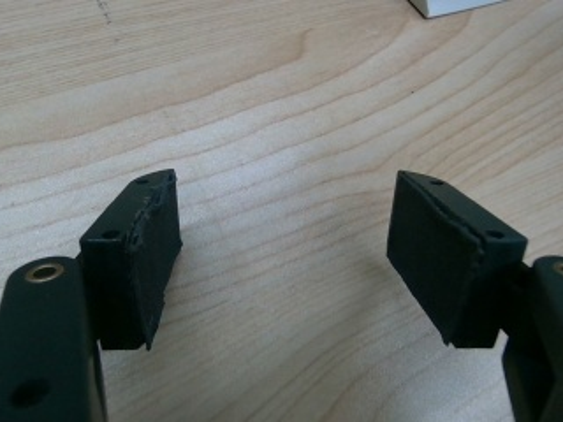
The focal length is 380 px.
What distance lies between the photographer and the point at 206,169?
0.12 m

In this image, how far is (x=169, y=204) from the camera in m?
0.09

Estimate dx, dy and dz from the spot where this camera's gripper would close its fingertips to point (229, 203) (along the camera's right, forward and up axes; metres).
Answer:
(-0.014, 0.006, -0.002)

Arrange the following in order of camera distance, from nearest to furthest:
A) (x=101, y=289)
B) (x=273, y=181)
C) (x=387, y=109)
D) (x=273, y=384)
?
(x=101, y=289) → (x=273, y=384) → (x=273, y=181) → (x=387, y=109)

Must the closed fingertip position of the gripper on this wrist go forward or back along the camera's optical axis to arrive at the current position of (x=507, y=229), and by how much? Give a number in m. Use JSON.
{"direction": "back", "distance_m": 0.036}

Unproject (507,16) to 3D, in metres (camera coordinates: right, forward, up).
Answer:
(0.103, 0.179, 0.089)

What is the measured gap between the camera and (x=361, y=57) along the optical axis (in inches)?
5.99

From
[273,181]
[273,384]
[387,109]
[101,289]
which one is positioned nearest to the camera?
[101,289]

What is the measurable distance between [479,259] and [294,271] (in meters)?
0.05

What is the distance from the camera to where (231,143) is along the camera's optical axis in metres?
0.12

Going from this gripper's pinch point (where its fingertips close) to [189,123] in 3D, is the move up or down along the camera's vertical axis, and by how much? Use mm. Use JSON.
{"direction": "up", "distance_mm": 24}

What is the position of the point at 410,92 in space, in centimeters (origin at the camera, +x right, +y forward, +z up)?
(4.9, 14.8, 4.5)

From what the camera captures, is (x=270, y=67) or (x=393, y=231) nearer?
(x=393, y=231)

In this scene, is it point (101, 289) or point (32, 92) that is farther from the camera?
point (32, 92)

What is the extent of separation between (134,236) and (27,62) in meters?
0.10

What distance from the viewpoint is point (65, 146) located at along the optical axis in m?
0.11

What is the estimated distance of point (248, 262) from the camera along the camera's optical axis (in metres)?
0.11

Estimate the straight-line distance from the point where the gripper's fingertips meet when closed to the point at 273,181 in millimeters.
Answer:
13

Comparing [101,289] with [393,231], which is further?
[393,231]

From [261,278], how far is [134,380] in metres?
0.04

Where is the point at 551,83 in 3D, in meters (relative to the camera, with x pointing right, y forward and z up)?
(0.111, 0.162, 0.053)

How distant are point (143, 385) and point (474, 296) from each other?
2.95 inches

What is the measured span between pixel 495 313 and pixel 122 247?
0.07 metres

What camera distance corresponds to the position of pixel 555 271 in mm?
67

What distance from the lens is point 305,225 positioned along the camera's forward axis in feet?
0.38

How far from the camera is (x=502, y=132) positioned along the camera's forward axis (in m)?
0.14

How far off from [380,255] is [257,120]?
60mm
